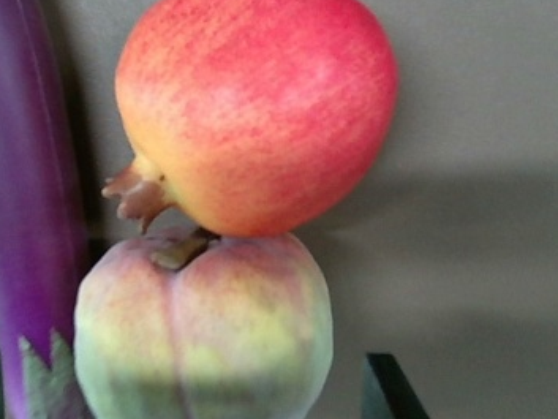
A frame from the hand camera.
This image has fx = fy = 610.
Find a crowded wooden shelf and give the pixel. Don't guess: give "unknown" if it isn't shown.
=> unknown
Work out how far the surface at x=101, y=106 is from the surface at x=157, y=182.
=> ~2.9 inches
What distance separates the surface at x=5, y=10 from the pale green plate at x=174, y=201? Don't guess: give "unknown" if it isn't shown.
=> unknown
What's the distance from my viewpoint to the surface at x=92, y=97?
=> About 8.5 inches from the camera.
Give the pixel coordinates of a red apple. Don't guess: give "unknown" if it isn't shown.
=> x=256, y=95
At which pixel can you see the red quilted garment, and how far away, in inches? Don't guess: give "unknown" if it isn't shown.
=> unknown
